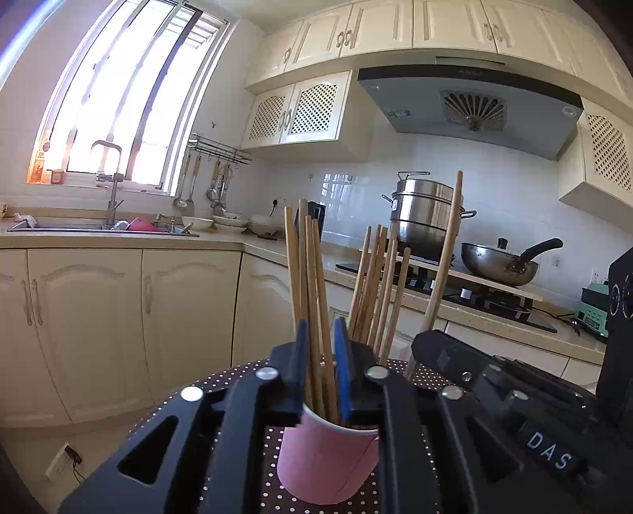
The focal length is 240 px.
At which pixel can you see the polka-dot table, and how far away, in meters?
(227, 377), 0.272 meters

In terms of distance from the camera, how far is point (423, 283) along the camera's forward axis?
2.342ft

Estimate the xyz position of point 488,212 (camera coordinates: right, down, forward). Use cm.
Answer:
(78.4, -23.9, 90.5)

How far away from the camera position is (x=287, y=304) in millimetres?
831

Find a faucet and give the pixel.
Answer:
(115, 180)

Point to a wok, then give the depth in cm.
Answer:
(501, 263), 57.4 cm

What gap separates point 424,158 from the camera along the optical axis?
106.7 centimetres

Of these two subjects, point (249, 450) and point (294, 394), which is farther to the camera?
point (294, 394)

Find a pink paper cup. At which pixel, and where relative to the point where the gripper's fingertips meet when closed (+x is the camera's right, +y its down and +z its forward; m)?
[326,459], offset (0.006, 0.084, -0.017)

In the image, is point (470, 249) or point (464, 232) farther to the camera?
point (464, 232)

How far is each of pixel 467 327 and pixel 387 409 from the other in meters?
0.579

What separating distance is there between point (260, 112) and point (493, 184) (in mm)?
1382

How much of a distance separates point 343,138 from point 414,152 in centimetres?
38.4

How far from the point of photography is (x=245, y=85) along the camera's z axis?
4.016 ft

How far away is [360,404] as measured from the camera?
0.066 m

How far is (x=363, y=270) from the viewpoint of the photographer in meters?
0.210

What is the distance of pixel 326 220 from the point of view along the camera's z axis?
1.423 meters

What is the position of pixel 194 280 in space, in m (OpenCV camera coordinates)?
(-0.445, 0.056, 0.799)

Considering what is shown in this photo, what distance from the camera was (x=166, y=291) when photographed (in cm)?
71.1

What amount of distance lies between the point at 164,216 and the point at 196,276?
0.510 metres

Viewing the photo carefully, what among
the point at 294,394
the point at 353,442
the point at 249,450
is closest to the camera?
the point at 249,450
